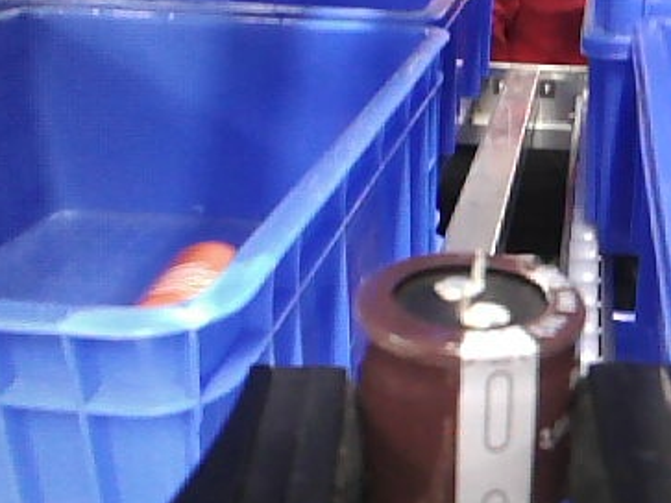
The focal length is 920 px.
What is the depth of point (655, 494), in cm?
8.9
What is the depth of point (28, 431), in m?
0.267
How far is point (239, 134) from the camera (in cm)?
66.0
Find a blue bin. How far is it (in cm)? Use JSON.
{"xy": [61, 147], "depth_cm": 66.8}
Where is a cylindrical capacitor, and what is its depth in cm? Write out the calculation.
Location: (468, 374)
Edges: (365, 446), (566, 446)
Size in pixels = 566 − 365 = 201 px
Physical size ≈ 2.3 cm
Distance from the camera = focal length × physical size ÷ size in pixels = 920 × 2.3 ÷ 201 = 10.5 cm
